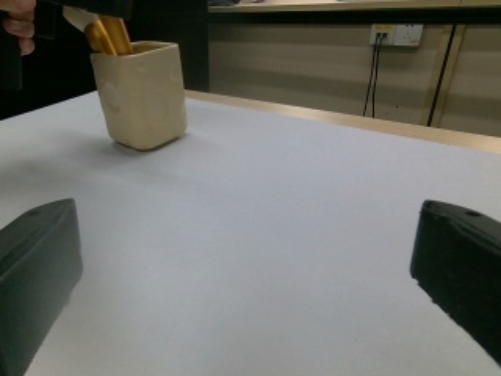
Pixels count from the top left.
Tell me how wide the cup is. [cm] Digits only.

9.7

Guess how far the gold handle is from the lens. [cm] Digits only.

36.9

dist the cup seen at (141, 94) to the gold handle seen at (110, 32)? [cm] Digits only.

8.0

